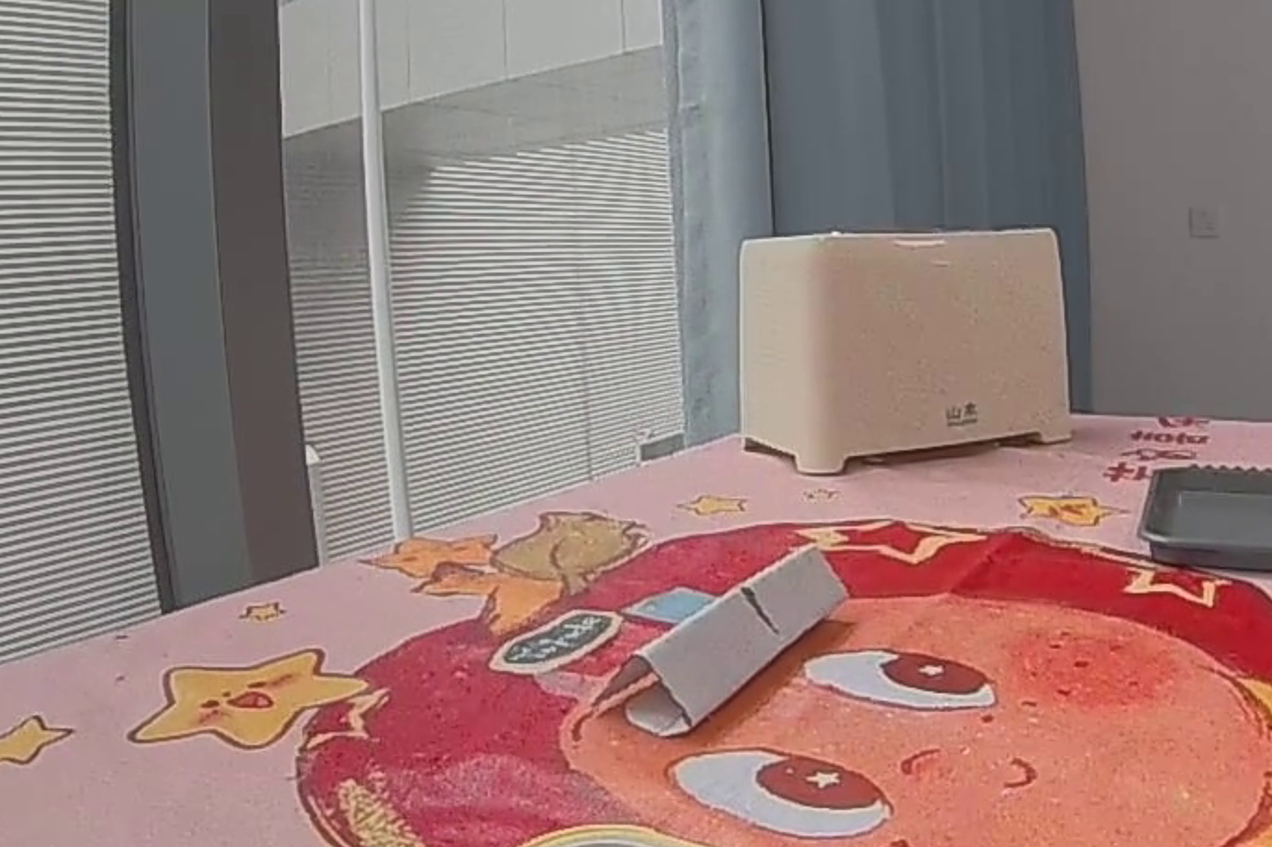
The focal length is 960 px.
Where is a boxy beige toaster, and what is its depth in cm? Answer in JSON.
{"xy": [887, 345], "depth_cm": 64.7}
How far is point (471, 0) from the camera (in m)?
1.084
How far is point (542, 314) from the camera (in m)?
1.210
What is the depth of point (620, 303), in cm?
132.8
